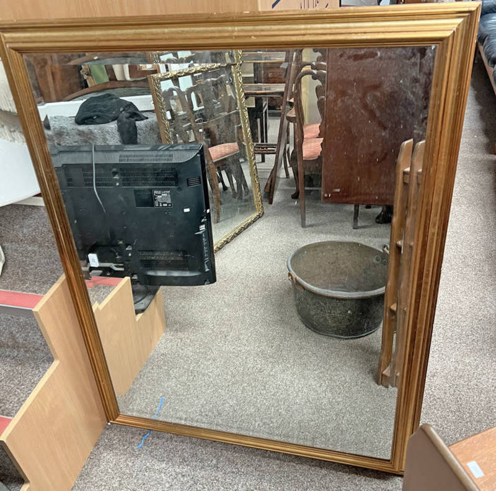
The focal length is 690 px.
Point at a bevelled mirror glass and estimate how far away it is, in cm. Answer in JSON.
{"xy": [301, 235], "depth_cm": 170.1}
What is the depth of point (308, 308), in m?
1.753
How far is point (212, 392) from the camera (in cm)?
194.9
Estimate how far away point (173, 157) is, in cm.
161.7
